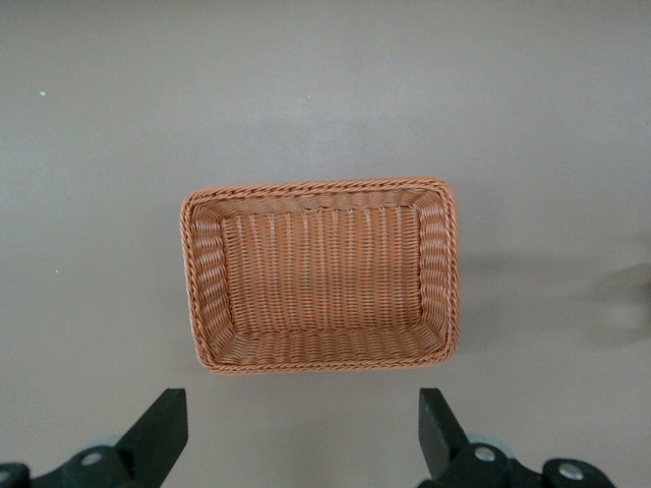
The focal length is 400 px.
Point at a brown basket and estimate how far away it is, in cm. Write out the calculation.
Pixel: (312, 275)
Opposite edges: (187, 281), (457, 270)
Span in pixels = √((457 − 187)² + (281 − 270)²) = 270 px
Actual span ≈ 33.6 cm
Distance = focal length × actual span ÷ span in pixels = 400 × 33.6 ÷ 270 = 49.8 cm
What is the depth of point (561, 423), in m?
0.58
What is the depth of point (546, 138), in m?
0.53
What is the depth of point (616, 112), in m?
0.52
